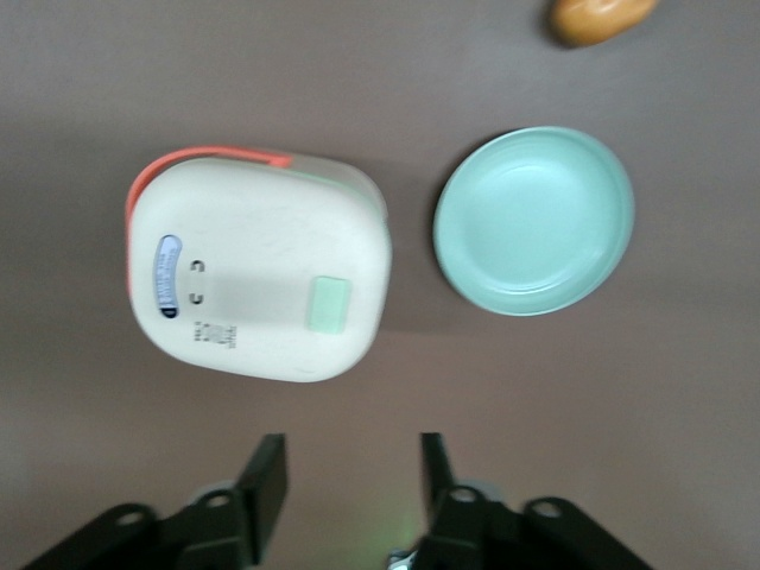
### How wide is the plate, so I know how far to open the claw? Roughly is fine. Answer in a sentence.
The span of the plate from edge to edge is 205 millimeters.

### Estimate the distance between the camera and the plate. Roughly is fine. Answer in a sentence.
The scene depth at the plate is 488 millimeters.

